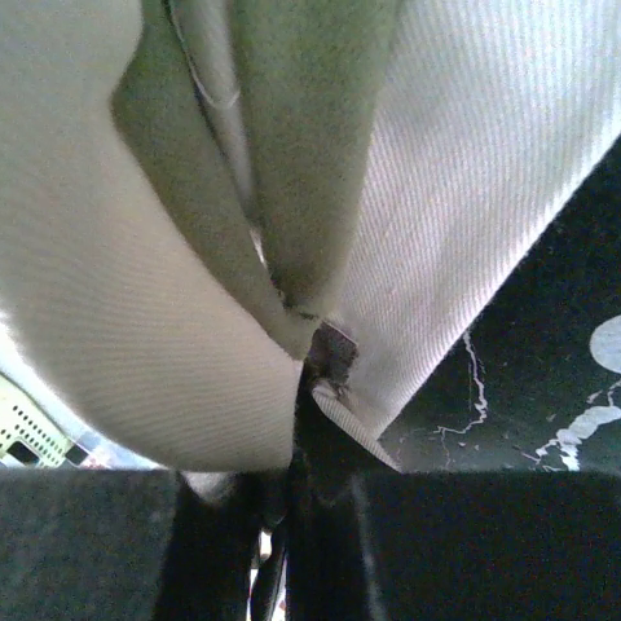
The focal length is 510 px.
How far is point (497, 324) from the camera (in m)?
0.09
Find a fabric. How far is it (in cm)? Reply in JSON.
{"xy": [507, 97], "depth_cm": 6.0}
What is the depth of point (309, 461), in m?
0.08
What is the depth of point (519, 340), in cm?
8.7
